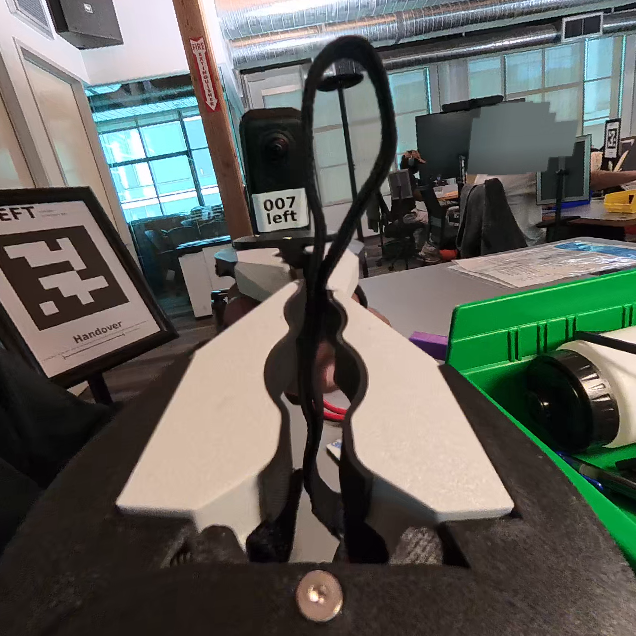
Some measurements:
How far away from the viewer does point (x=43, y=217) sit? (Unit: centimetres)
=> 63.1 centimetres from the camera.
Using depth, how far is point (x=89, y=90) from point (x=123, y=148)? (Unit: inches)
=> Estimated: 33.3 inches.
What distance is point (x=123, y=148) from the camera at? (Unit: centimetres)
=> 492.4 centimetres.
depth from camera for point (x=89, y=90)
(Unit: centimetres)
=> 411.7 centimetres or so.
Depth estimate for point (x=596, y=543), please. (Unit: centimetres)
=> Close to 6.1 centimetres.
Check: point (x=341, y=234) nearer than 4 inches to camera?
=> No
